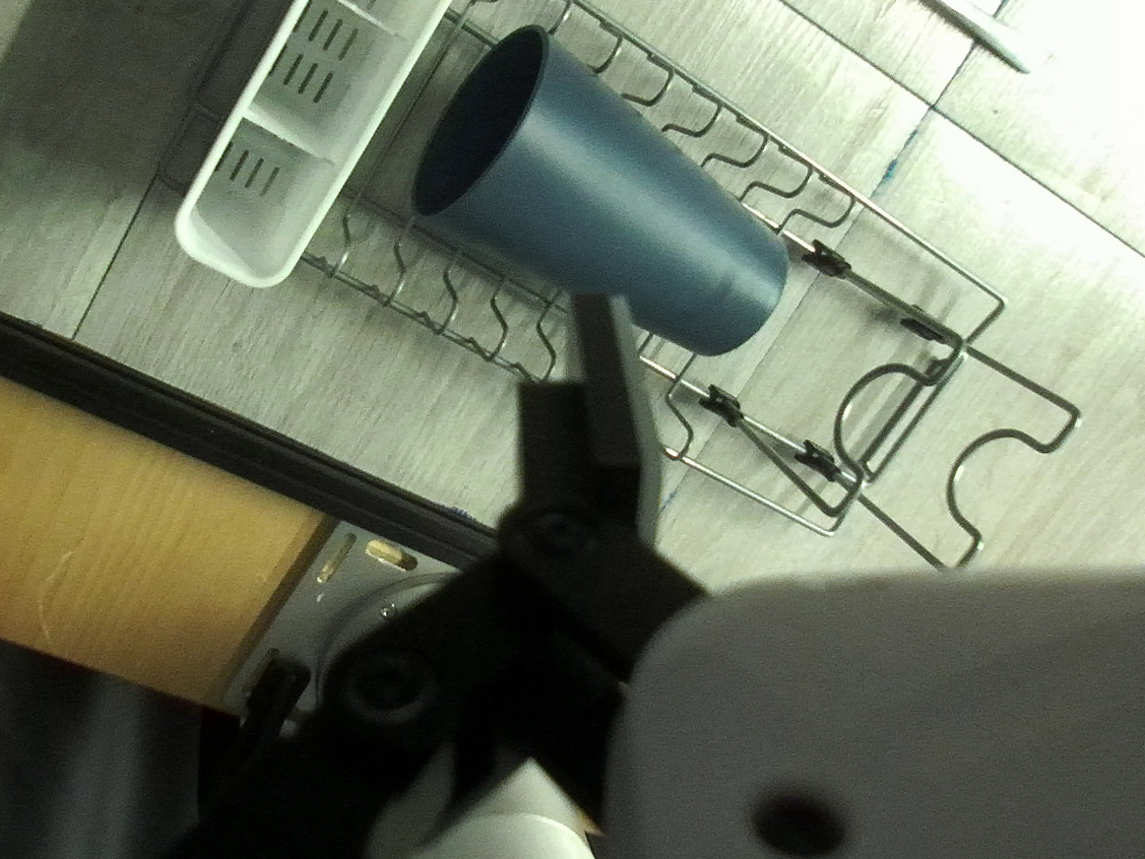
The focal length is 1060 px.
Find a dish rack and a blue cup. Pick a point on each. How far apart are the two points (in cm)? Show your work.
Dish rack: at (492, 310), depth ≈ 51.1 cm
Blue cup: at (557, 180), depth ≈ 39.7 cm
Difference in the image plane ≈ 5.2 cm
Depth difference = 51.1 - 39.7 = 11.4 cm
Straight-line distance = sqrt(difference in the image plane^2 + depth difference^2) = sqrt(5.2^2 + 11.4^2) = 12.5 cm
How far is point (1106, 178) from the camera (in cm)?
55.4
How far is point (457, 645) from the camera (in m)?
0.10
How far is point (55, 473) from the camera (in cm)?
49.8
